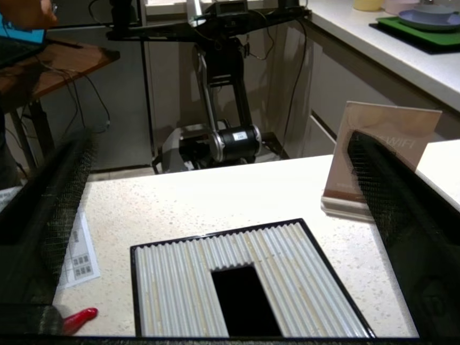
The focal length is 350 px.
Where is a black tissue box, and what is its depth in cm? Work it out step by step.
Pixel: (246, 281)
Edge pixels: (132, 278), (338, 278)
Size in the image = 338 − 132 = 206 px
Physical size ≈ 13.2 cm
Distance from the camera = focal length × physical size ÷ size in the image = 350 × 13.2 ÷ 206 = 22.4 cm
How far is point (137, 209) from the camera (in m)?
0.47
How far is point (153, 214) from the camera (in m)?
0.47
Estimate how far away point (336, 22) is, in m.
1.24
